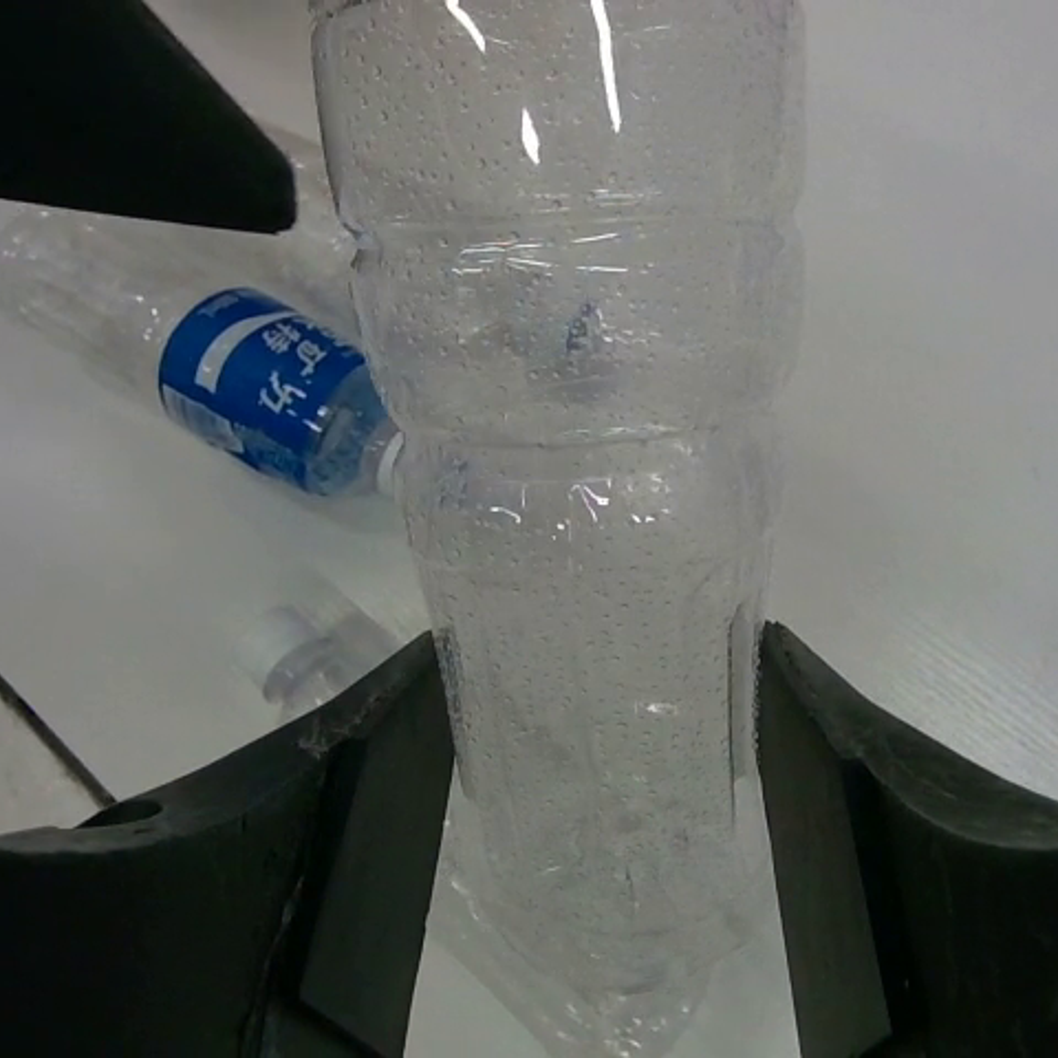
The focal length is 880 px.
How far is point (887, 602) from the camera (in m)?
0.334
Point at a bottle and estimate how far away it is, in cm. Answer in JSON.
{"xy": [519, 166], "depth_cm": 12.5}
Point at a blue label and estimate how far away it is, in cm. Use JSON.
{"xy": [254, 373], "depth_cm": 31.8}
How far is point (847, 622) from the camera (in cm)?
33.4
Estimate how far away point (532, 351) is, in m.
0.135
